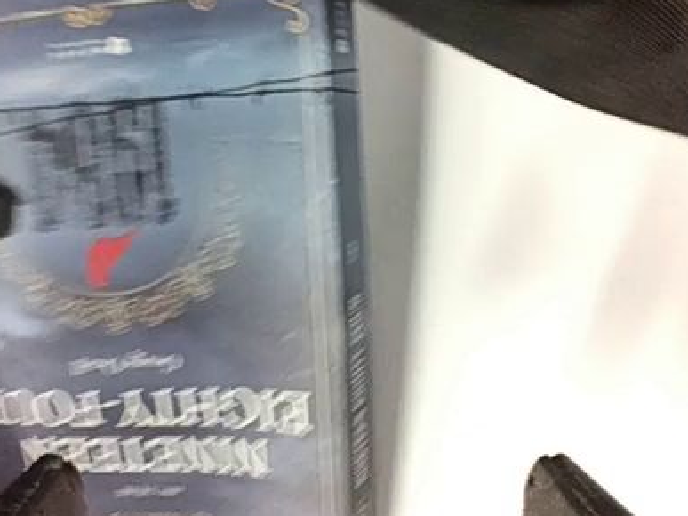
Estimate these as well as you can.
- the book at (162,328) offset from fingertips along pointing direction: 83 mm
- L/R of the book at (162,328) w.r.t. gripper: left
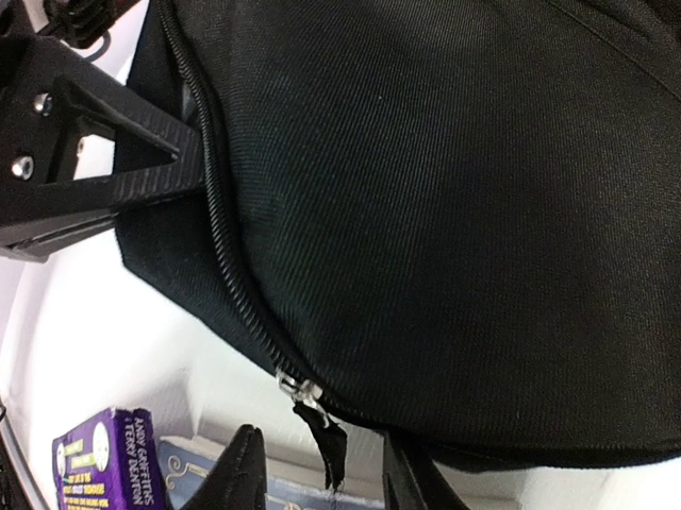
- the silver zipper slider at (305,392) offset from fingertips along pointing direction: 12 mm
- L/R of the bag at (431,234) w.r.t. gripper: right
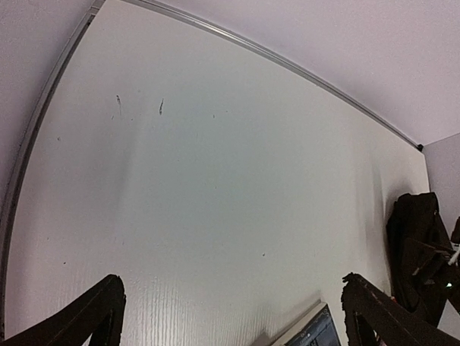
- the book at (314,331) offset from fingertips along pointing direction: 131 mm
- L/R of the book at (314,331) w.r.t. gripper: right
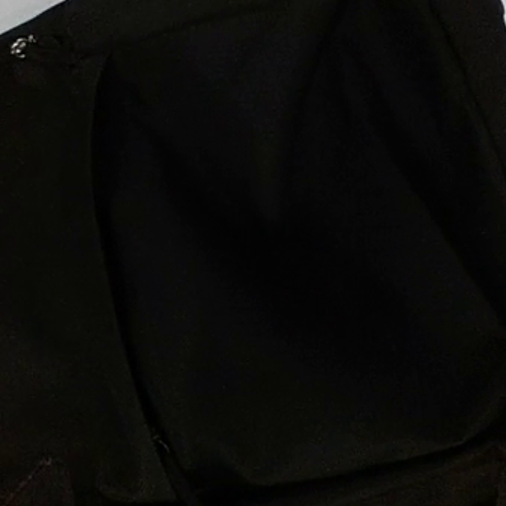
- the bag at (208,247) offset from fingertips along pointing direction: 137 mm
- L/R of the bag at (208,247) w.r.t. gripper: left
